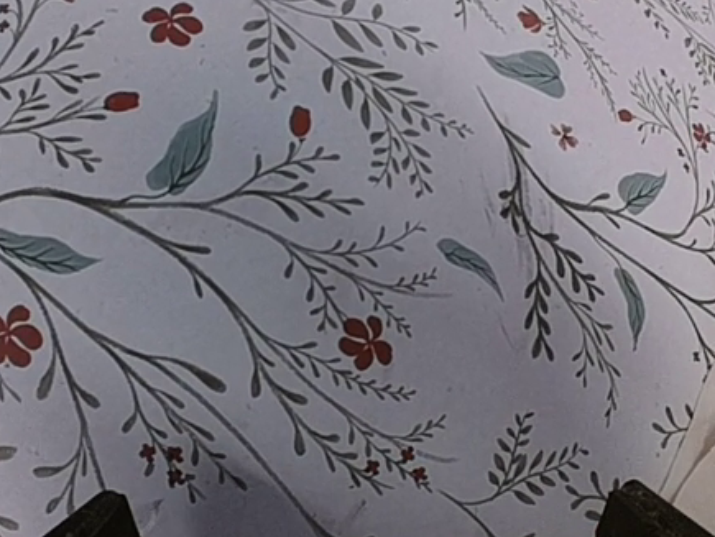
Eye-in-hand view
(1) From the camera, how far is point column 173, row 404 (centimeters)? Leave out the unit.
Solution: 12.3
(2) Quick one: depth of point column 332, row 227 (centimeters)? Leave out the unit.
Solution: 14.6
(3) between point column 651, row 370 and point column 283, row 523 which is further from camera
Solution: point column 651, row 370
(4) Please tell me the depth of point column 143, row 179 as seen from the camera. [centimeters] Leave out the unit.
Solution: 13.2
(5) Please report the distance between the lens and point column 142, row 283. [centimeters] Leave out the unit.
Solution: 12.7
(6) So how far away from us is point column 530, row 96 in this picture (centimeters)? Leave out the unit.
Solution: 17.9
